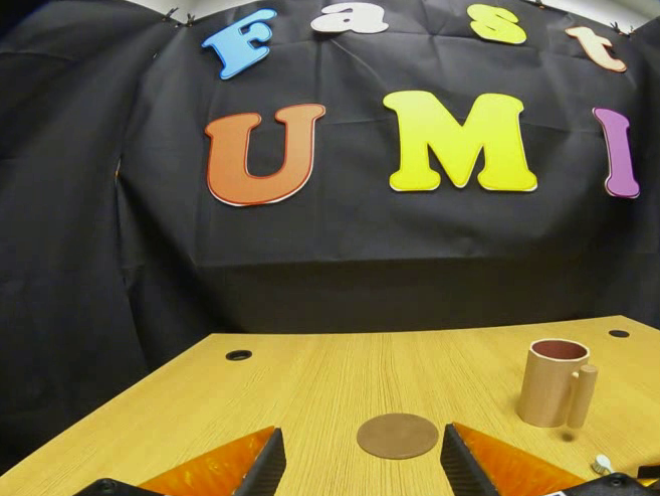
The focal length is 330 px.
For this image, is the spot at pixel (110, 305) less than 400 mm away from the camera? -> Nope.
For this image, is the spot at pixel (384, 235) less than 1000 mm away from the camera? -> Yep.
For this image, is the spot at pixel (121, 450) less than 200 mm away from the camera? -> Nope.
For this image, is the spot at pixel (374, 331) less than 1000 mm away from the camera? -> Yep.
For this image, is the spot at pixel (454, 303) less than 300 mm away from the camera? -> Nope.
